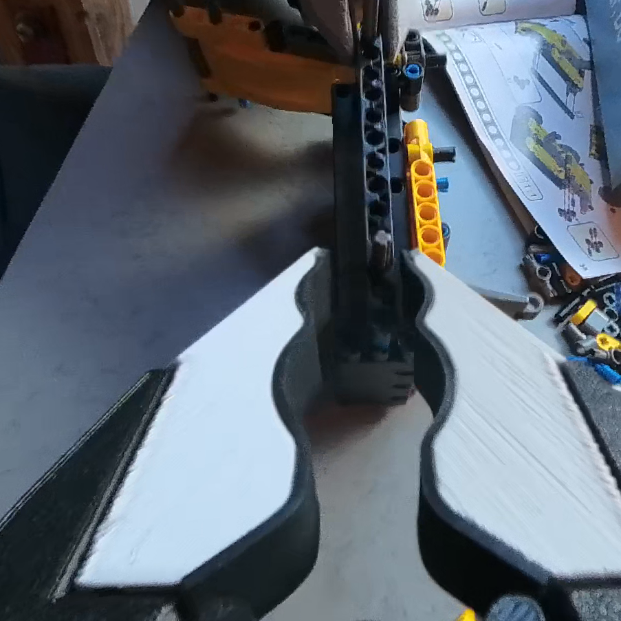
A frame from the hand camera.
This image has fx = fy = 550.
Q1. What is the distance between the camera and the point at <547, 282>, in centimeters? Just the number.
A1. 24.1

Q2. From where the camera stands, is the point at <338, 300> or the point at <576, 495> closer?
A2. point at <576, 495>

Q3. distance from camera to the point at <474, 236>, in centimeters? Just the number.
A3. 25.7

